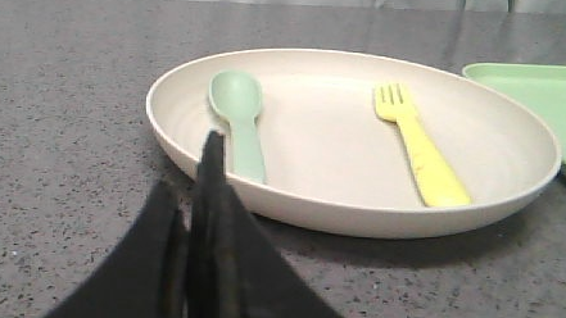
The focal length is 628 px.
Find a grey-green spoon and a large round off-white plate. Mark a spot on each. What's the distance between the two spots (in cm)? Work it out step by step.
Grey-green spoon: at (238, 118), depth ≈ 38.3 cm
Large round off-white plate: at (175, 123), depth ≈ 37.5 cm
Offset across the image ≈ 3.8 cm
Depth offset = 38.3 - 37.5 = 0.8 cm
Total distance = √(offset across the image² + depth offset²) = √(3.8² + 0.8²) = 3.9 cm
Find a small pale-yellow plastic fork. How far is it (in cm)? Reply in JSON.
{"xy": [419, 142], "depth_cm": 35.9}
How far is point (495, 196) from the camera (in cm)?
32.0
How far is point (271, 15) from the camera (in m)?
0.700
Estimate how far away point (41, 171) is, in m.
0.339
